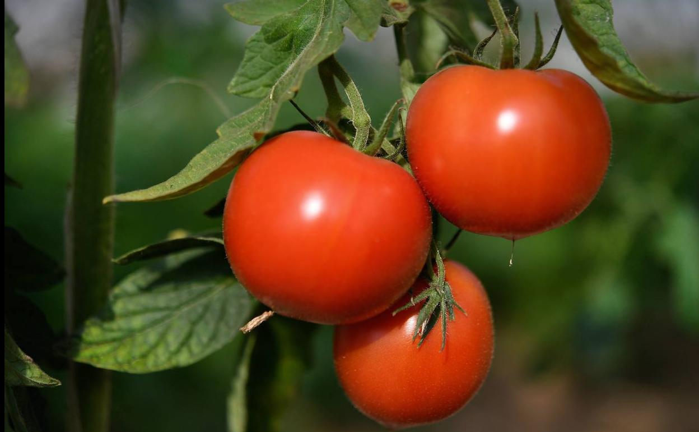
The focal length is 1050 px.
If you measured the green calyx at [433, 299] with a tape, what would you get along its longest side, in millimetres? close to 37 millimetres
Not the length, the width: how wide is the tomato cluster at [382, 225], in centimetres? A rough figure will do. Approximately 13 centimetres.
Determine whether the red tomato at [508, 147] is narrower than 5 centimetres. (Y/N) N
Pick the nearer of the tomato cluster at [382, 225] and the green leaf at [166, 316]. Should be the tomato cluster.
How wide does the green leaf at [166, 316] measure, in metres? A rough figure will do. 0.04 metres, roughly.
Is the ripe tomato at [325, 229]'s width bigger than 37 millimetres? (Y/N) Y
